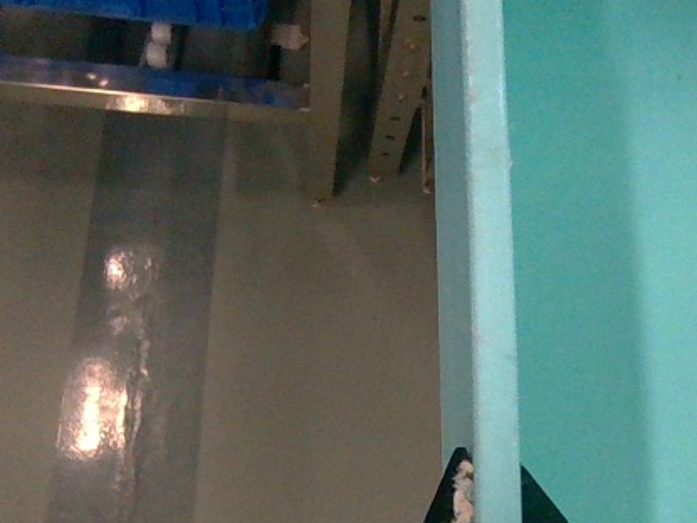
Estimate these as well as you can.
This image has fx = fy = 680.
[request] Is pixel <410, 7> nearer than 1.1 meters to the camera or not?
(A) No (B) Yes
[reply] (B) Yes
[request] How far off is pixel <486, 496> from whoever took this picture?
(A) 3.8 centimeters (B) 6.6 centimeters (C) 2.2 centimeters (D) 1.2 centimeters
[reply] (B) 6.6 centimeters
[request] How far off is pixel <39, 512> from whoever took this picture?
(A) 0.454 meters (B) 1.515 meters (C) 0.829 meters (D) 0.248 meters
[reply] (C) 0.829 meters
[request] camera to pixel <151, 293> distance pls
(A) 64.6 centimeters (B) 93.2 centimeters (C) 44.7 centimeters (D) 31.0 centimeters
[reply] (B) 93.2 centimeters
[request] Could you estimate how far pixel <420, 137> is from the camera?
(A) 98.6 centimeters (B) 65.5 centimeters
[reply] (A) 98.6 centimeters
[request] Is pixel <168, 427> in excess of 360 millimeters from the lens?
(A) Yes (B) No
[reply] (A) Yes
